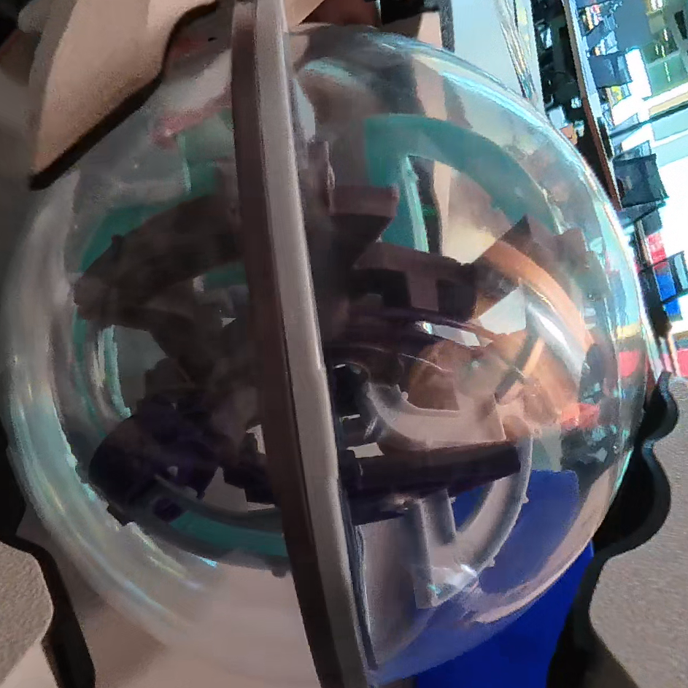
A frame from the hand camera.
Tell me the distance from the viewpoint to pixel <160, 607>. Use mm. Approximately 100 mm
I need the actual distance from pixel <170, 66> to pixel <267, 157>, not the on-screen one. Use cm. Approximately 4.7 cm
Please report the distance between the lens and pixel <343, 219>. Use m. Approximately 0.095 m
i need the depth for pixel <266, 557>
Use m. Approximately 0.094 m
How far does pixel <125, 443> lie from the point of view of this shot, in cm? Approximately 9.5 cm
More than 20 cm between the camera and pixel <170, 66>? No
